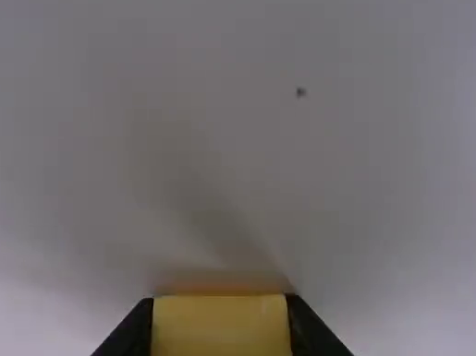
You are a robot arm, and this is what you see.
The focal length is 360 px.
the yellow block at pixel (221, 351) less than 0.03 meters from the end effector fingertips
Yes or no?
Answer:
Yes
